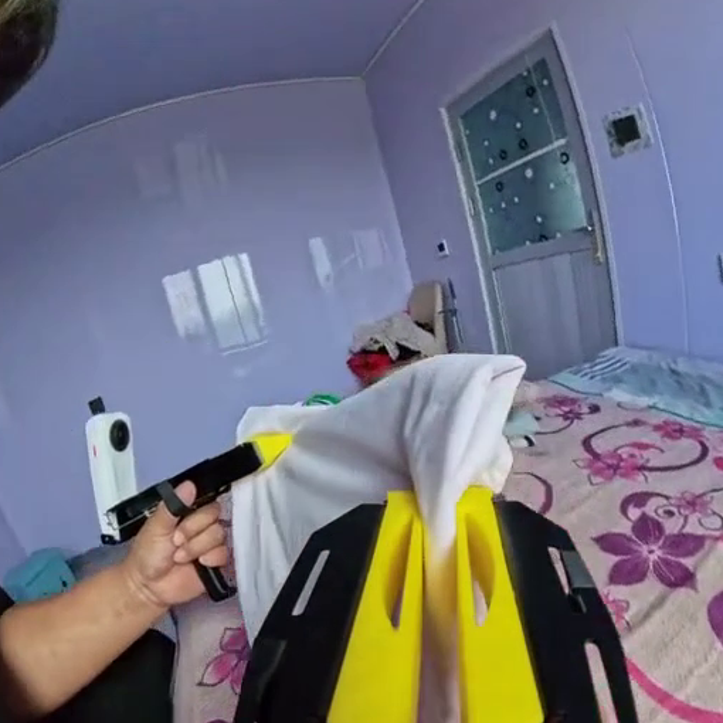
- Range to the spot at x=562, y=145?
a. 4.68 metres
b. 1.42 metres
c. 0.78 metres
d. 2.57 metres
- b
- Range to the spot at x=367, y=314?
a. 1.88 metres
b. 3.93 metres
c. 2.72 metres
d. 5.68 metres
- c
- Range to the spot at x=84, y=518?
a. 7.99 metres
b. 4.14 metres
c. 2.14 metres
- c
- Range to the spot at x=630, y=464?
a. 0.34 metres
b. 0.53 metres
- b
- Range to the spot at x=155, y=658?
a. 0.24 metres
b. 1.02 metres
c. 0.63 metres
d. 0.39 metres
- d
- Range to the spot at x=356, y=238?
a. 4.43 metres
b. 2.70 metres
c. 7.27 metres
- b
